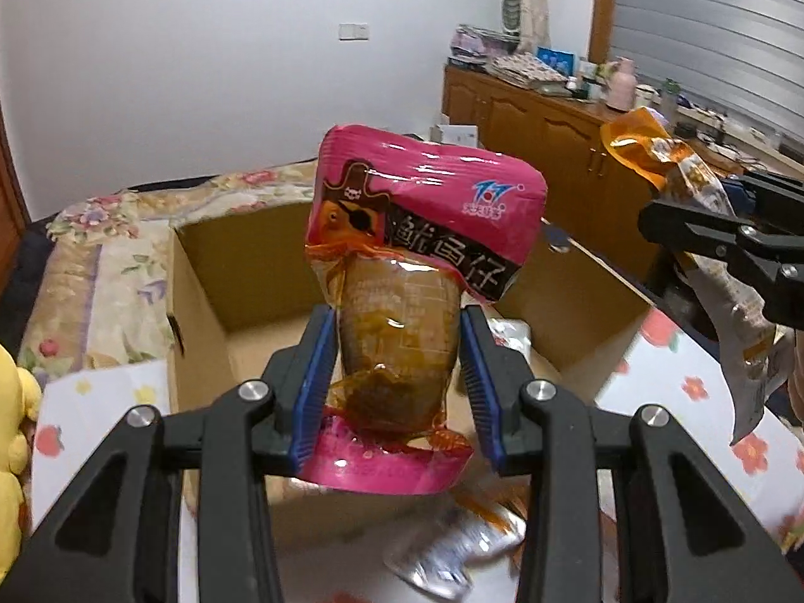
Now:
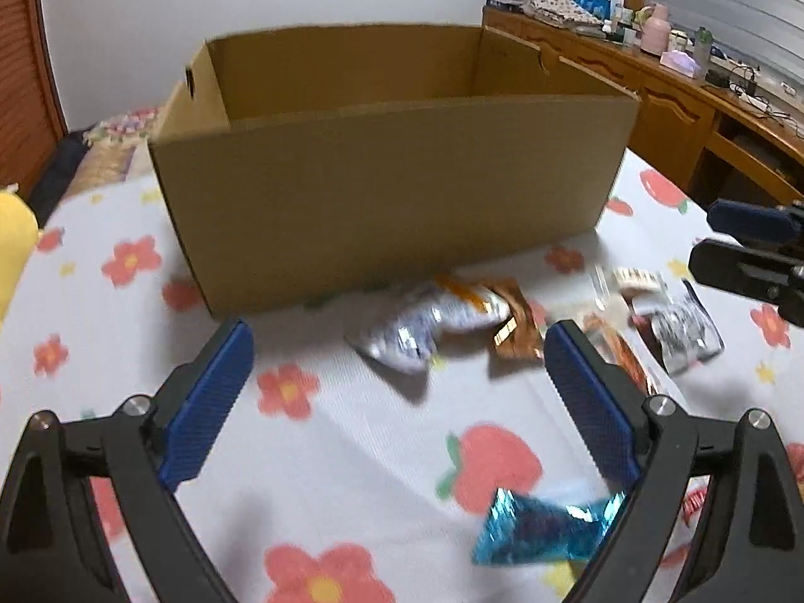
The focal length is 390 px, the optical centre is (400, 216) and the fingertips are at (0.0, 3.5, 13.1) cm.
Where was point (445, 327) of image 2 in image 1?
[475, 555]
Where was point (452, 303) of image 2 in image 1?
[478, 528]
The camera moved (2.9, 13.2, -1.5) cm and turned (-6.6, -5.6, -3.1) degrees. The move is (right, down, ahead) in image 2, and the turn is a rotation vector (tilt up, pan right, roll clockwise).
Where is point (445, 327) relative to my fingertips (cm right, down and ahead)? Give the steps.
Match in image 1: (475, 555)
Lens distortion: too large to triangulate
Depth by eye ≈ 20.1 cm
Right of the camera ≈ 2.4 cm
Down from the camera ≈ 5.9 cm
Offset = (right, down, depth) − fingertips = (2.4, 5.9, 20.1) − (0.0, 3.5, 13.1) = (2.4, 2.4, 7.0) cm
Between the fingers? no
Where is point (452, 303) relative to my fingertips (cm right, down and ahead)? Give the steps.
Match in image 1: (478, 528)
Lens distortion: too large to triangulate
Depth by eye ≈ 21.8 cm
Right of the camera ≈ 3.0 cm
Down from the camera ≈ 5.0 cm
Offset = (right, down, depth) − fingertips = (3.0, 5.0, 21.8) − (0.0, 3.5, 13.1) = (3.0, 1.5, 8.7) cm
Between the fingers? no
